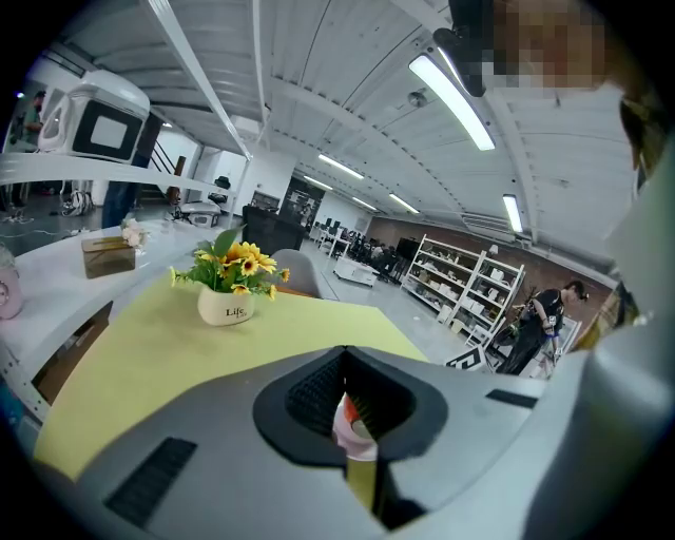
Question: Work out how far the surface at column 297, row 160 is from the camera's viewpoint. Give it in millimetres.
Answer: 4319 millimetres

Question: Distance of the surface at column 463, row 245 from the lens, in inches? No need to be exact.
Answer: 148 inches

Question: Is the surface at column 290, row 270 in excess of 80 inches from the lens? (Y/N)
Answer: N

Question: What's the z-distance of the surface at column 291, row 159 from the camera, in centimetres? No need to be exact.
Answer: 422 centimetres

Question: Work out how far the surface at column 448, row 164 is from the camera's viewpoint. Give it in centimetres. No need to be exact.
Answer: 217 centimetres

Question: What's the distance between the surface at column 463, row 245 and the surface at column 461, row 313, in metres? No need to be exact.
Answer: 1.90 metres

